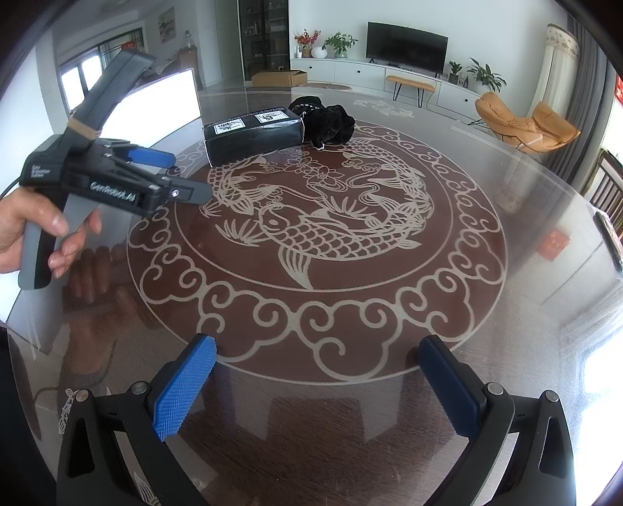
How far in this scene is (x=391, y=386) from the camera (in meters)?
0.103

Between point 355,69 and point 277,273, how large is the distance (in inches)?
114.62

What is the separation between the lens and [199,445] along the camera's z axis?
0.082 meters

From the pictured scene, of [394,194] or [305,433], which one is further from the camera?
[394,194]

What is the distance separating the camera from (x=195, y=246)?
155mm

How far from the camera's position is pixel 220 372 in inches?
4.18

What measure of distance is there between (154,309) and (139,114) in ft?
1.087

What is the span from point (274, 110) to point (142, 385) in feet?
0.914

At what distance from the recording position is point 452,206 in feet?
0.605

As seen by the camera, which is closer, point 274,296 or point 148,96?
point 274,296

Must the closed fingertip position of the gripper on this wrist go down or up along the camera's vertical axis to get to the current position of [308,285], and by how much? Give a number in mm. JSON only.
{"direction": "up", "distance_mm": 26}

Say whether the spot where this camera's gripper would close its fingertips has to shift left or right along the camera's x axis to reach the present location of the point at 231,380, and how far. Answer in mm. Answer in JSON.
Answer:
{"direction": "left", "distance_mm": 43}

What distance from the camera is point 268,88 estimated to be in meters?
0.452

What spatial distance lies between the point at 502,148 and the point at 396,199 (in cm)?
35.2

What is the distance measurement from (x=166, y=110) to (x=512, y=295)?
0.505m

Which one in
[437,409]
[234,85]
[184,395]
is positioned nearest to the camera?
[184,395]

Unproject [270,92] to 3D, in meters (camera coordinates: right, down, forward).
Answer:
(-0.102, -0.390, 0.424)

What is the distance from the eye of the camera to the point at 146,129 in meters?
0.263

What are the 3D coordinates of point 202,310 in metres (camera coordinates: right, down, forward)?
(-0.066, 0.025, 0.127)

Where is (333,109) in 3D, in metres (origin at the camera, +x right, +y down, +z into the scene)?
(0.019, -0.167, 0.214)

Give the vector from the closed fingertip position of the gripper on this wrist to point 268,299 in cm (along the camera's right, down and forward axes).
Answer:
(-2.8, -1.9, 0.3)

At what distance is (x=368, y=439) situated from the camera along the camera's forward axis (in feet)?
0.288

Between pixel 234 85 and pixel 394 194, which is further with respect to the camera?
pixel 234 85

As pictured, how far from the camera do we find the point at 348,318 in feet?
0.410

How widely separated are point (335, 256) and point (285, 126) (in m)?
0.158

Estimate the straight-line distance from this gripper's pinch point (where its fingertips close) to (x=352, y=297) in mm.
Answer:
28

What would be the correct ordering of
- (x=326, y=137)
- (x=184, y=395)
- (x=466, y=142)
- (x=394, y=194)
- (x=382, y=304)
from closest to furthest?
1. (x=184, y=395)
2. (x=382, y=304)
3. (x=394, y=194)
4. (x=326, y=137)
5. (x=466, y=142)
